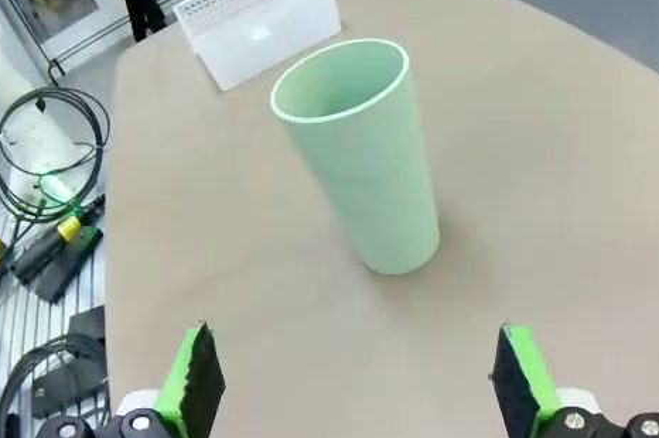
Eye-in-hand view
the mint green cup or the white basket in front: mint green cup
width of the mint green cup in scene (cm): 7
